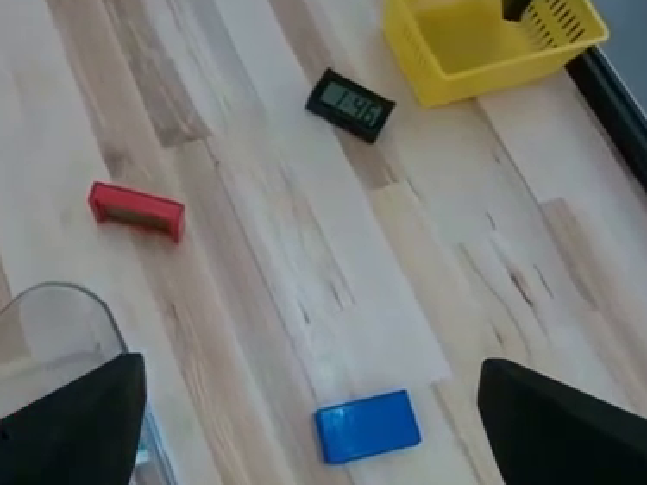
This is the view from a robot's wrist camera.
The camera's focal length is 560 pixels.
Query: hey, in this photo is the red block at (x=152, y=213) on the left or right side of the blue block at (x=368, y=427)?
Result: left
Query: Horizontally in the image, is the black rectangle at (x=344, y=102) on the left or the right of the red block at (x=152, y=213)?
Result: right
Query: In image coordinates, must the blue block at (x=368, y=427) move up or down to reach the red block at (x=152, y=213)?
Result: up
Query: The black rectangle won't move. To reach it, does the blue block at (x=368, y=427) go up or down in the image?
Result: up
Query: Is the black rectangle too big across to fit between gripper fingers set to 6cm?
Result: no
Query: Based on the photo, is the blue block at (x=368, y=427) narrow enough to grip with fingers that open to 5cm?
Result: yes
